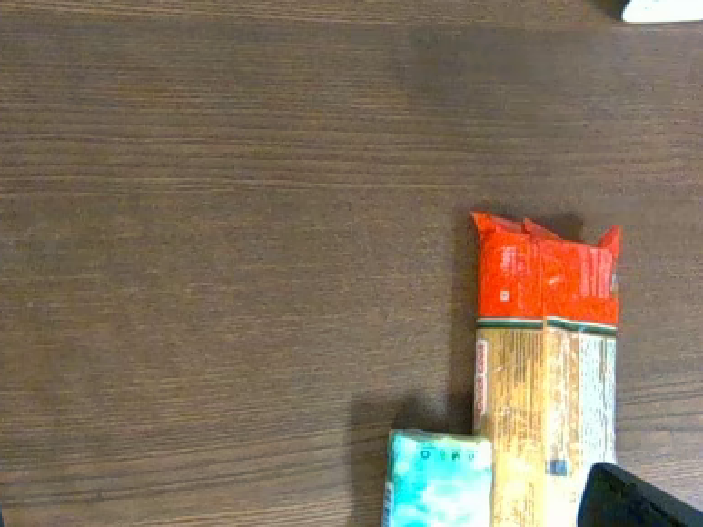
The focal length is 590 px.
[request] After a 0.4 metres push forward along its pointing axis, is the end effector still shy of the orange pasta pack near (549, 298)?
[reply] nope
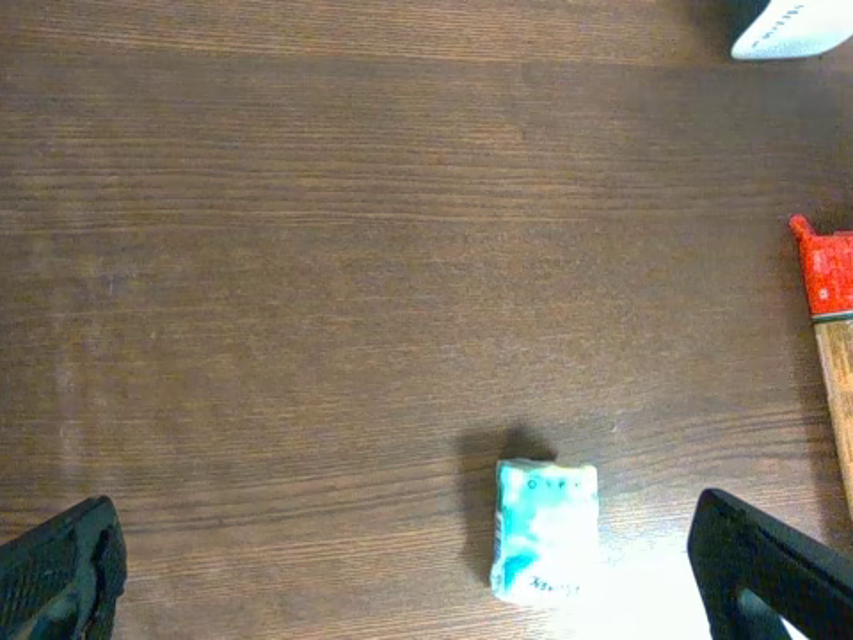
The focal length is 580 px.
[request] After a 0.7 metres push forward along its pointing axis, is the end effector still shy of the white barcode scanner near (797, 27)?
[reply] nope
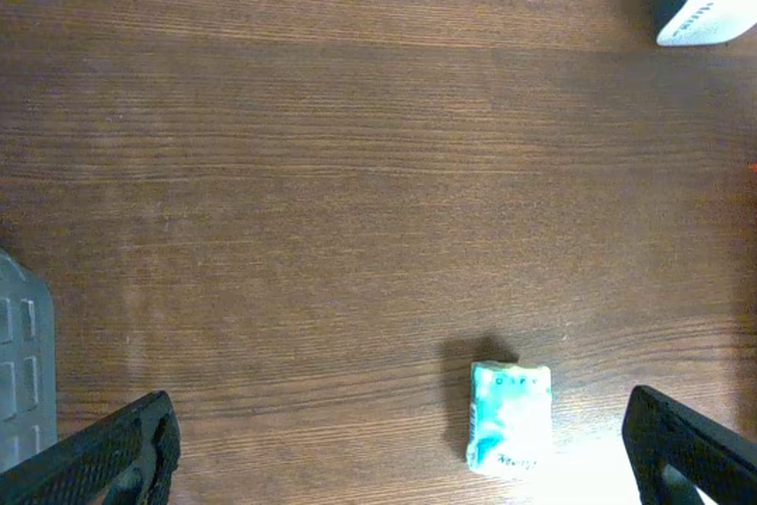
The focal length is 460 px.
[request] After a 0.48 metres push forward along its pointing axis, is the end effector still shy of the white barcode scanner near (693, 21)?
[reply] nope
